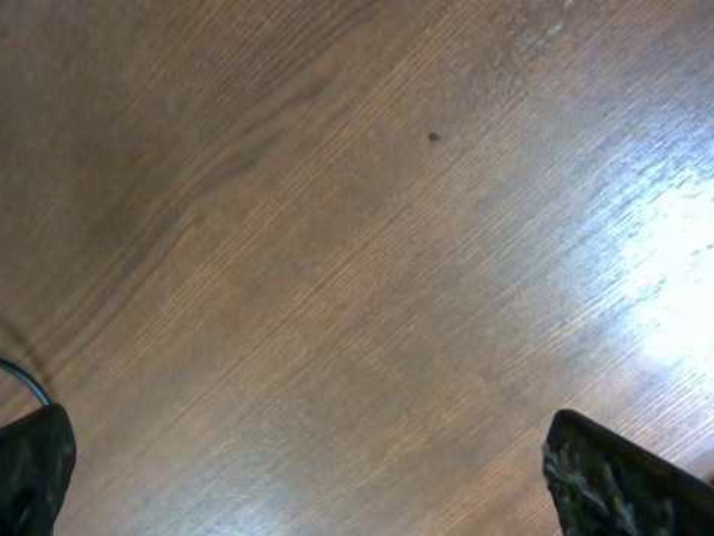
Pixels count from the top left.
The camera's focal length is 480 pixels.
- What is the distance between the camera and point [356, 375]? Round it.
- 11 inches
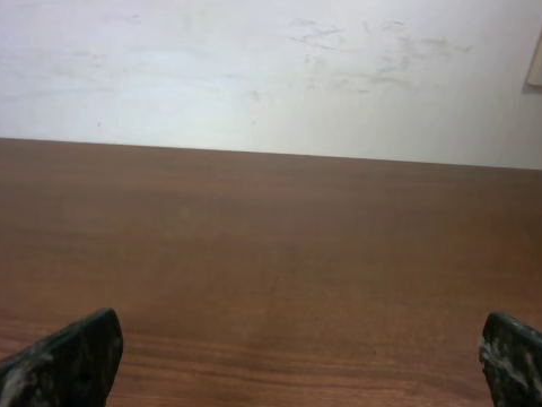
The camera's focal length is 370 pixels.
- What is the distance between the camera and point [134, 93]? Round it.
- 24 inches
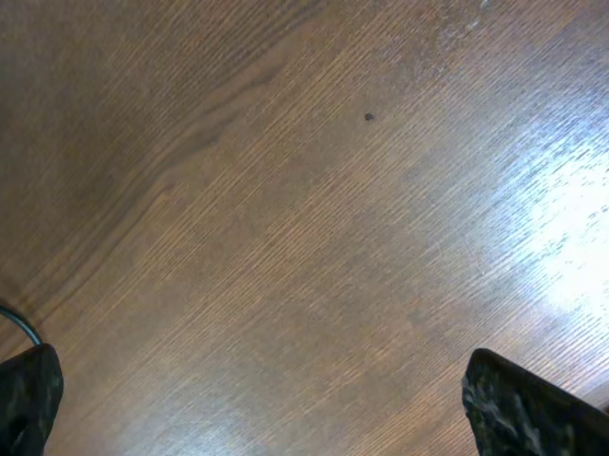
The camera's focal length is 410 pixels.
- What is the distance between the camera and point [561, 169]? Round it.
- 10 inches
